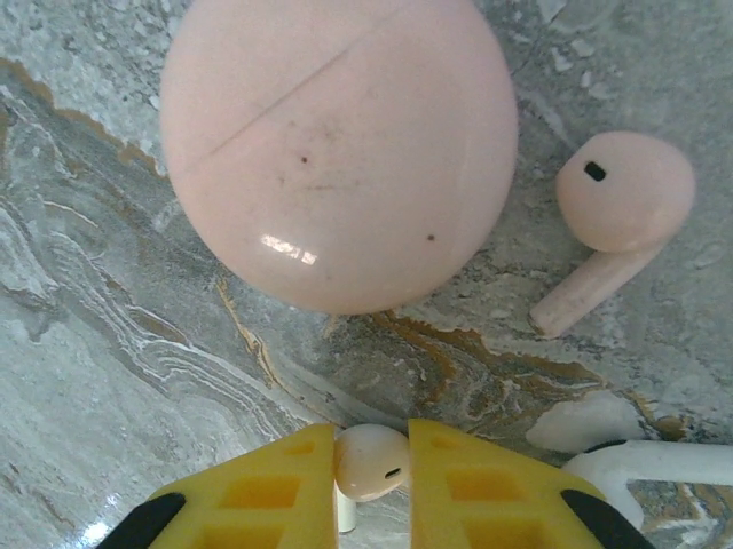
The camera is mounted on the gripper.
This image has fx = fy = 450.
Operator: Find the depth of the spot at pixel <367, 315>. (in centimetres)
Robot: 8.6 cm.
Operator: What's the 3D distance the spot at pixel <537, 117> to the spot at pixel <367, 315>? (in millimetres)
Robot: roughly 45 mm
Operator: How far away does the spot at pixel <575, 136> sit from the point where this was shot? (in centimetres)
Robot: It's 6.4 cm away.
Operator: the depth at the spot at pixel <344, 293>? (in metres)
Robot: Its depth is about 0.063 m.
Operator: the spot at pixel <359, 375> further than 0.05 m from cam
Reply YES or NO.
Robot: YES
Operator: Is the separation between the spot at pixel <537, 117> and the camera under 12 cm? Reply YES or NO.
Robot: YES
